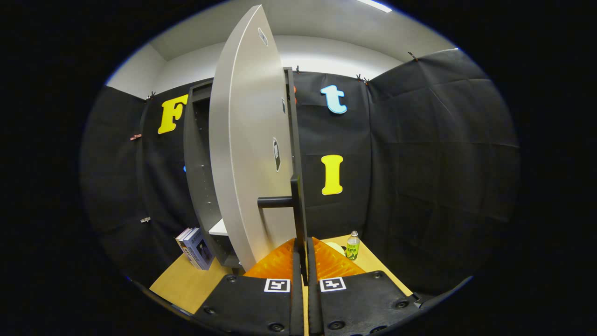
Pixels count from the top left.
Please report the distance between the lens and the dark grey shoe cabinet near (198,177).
447 mm
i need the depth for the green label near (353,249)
544 mm
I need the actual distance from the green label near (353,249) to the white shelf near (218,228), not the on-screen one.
549 mm
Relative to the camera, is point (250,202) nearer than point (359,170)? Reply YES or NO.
YES
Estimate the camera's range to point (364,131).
960 mm
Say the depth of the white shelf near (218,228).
487 mm
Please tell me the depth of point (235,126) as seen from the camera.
112 mm
